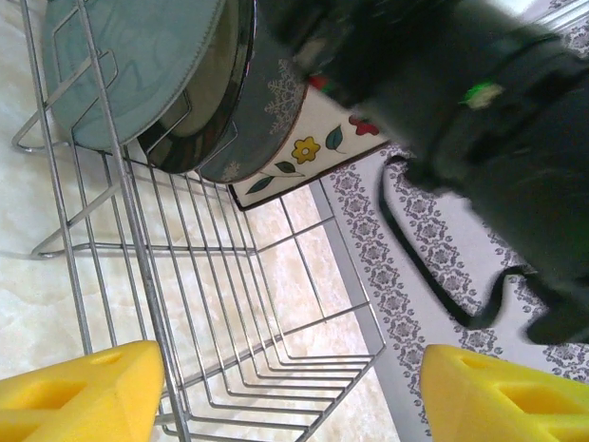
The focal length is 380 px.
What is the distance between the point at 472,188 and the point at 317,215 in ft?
2.326

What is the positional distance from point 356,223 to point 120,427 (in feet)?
2.730

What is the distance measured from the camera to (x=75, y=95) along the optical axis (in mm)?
281

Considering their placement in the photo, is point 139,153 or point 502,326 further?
point 502,326

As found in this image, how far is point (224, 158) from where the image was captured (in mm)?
398

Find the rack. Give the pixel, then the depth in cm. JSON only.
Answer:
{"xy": [276, 307], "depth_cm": 50.5}

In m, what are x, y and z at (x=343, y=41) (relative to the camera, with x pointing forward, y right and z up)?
(0.145, 0.019, 0.069)

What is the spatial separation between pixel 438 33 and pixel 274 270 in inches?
17.24

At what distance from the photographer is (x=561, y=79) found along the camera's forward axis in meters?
0.118

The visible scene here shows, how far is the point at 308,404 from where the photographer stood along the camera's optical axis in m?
0.471

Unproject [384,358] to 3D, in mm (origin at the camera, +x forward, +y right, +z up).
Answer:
(818, 197, -302)

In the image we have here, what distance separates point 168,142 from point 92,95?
0.081 metres

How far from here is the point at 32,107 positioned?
286 mm

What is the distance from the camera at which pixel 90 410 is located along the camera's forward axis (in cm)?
6.1

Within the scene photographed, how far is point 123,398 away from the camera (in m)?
0.073

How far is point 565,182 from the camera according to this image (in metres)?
0.109

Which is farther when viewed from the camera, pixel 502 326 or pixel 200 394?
pixel 502 326

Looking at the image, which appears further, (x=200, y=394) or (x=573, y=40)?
(x=573, y=40)
